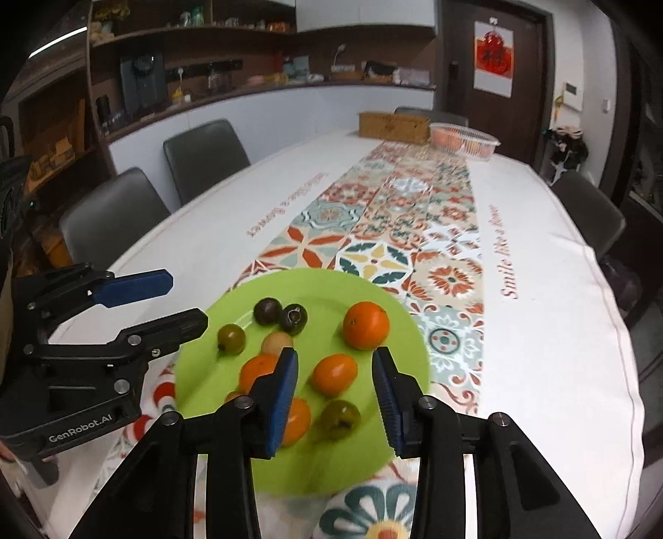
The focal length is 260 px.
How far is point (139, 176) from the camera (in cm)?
61.3
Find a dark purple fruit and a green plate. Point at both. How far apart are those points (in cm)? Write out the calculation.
Dark purple fruit: at (268, 309), depth ≈ 23.5 cm
Green plate: at (314, 464), depth ≈ 14.4 cm
Difference across the image ≈ 11.2 cm
Depth difference = 23.5 - 14.4 = 9.1 cm
Straight-line distance = √(difference across the image² + depth difference²) = √(11.2² + 9.1²) = 14.4 cm
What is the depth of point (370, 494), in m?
0.137
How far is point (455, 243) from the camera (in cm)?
34.3
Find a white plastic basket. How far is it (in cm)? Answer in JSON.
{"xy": [468, 143], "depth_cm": 68.2}
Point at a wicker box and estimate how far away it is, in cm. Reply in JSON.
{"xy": [401, 128], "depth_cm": 76.5}
